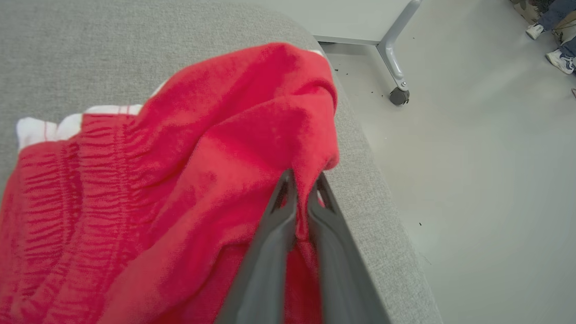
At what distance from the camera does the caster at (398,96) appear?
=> 79.1 centimeters
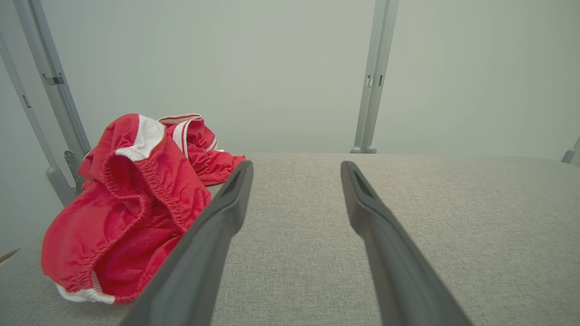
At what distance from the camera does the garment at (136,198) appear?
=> 22.2 centimeters
